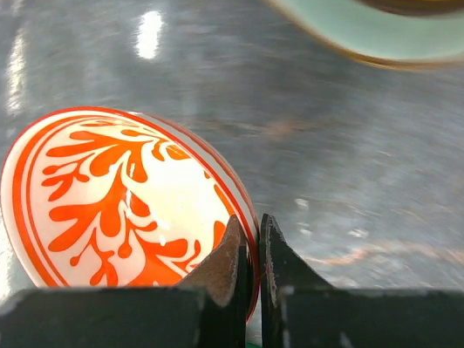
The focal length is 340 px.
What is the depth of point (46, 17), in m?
0.21
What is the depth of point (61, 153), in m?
0.14
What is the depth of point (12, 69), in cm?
23.0
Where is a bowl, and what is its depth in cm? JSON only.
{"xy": [117, 198], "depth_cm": 16.5}
